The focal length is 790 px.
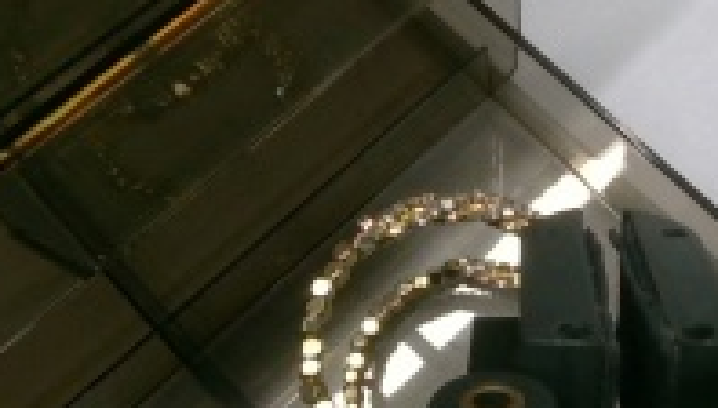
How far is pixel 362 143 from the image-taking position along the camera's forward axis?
14.1 centimetres

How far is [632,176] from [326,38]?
69 millimetres

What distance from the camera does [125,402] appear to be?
146 millimetres

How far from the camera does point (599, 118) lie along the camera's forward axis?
0.155m

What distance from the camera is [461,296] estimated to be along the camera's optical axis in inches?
5.50

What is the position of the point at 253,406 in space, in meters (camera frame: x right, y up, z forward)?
(-0.018, -0.036, 0.145)

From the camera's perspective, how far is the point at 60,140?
0.096m

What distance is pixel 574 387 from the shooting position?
0.241ft

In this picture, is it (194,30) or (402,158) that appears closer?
(194,30)

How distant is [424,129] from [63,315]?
0.227 ft

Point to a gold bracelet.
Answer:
(377, 326)

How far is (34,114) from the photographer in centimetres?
9.2

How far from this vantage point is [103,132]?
0.329ft

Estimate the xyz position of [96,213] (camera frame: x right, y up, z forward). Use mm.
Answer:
(-32, -1, 109)

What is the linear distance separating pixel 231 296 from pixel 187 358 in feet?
0.048

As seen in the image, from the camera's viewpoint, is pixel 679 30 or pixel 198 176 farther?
pixel 679 30

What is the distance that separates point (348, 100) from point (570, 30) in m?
0.061

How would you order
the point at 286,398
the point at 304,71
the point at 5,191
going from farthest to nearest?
1. the point at 286,398
2. the point at 304,71
3. the point at 5,191
